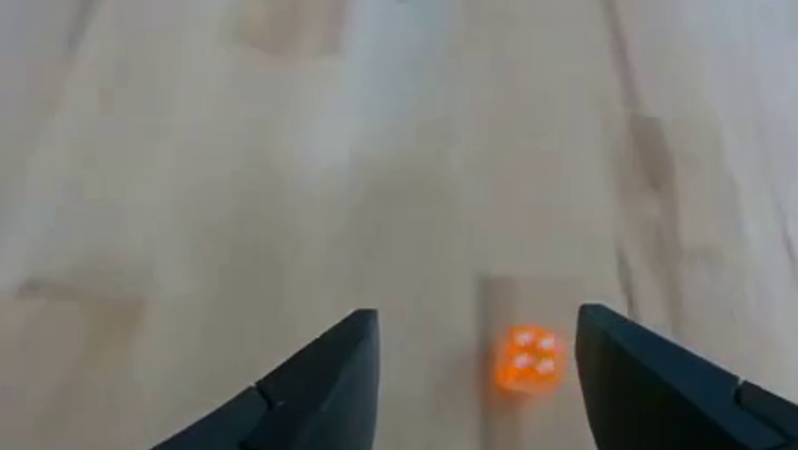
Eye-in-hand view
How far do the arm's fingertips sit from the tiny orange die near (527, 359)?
It measures 4.8 centimetres.
